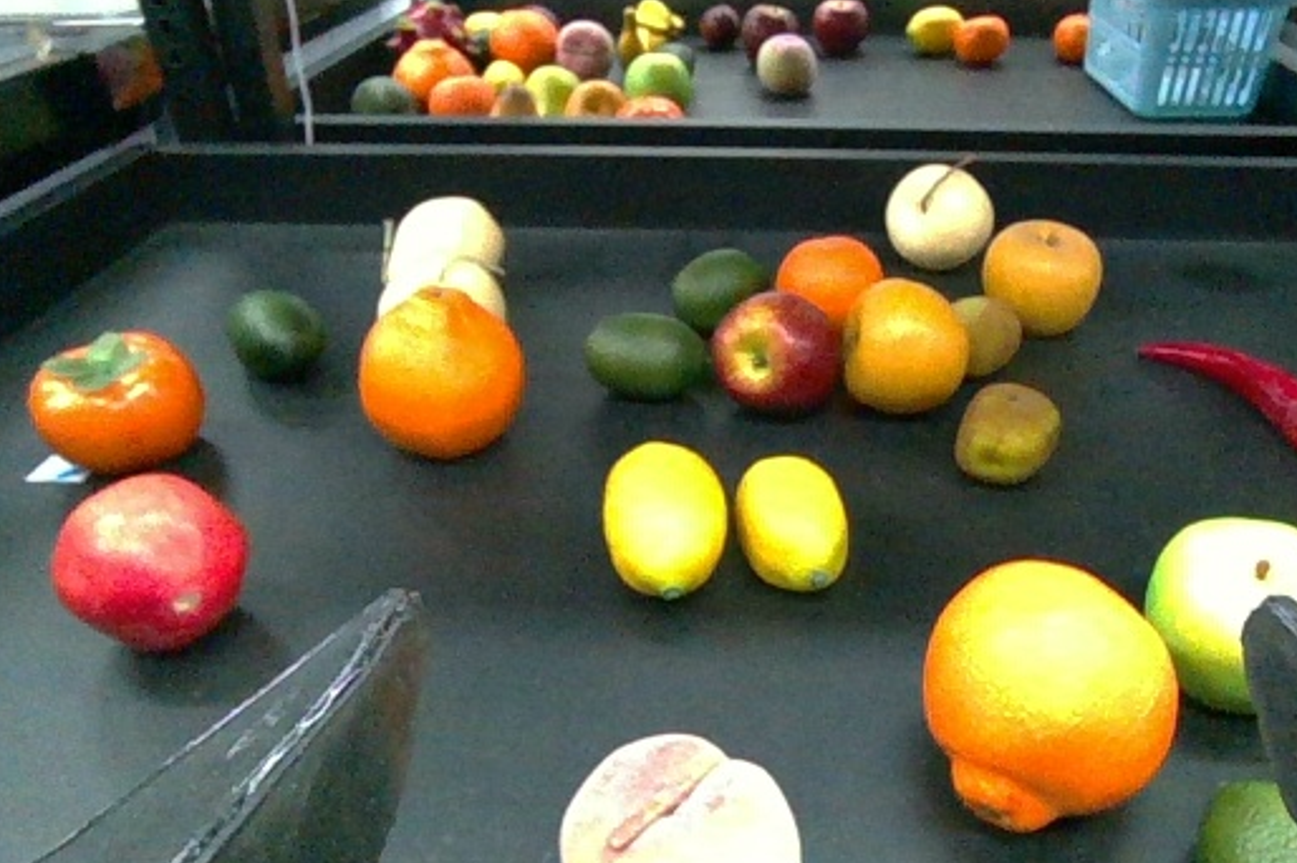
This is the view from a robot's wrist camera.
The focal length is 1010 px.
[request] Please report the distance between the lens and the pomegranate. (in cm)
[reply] 45.1
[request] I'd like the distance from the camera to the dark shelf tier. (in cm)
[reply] 55.9
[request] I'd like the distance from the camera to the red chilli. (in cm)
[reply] 68.2
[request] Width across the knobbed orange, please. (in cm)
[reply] 9.7
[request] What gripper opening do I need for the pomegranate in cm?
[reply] 8.5
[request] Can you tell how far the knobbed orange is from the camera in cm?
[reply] 36.7
